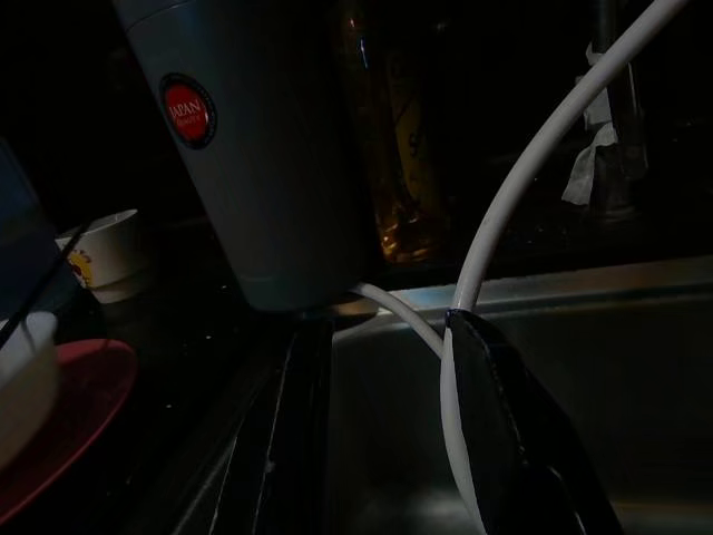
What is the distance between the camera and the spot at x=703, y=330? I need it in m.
0.287
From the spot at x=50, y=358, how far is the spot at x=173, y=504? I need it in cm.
10.7
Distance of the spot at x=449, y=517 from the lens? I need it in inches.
14.4
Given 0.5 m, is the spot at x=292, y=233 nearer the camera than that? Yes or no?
yes
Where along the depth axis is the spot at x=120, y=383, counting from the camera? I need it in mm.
269
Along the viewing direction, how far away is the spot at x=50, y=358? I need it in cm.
25.1
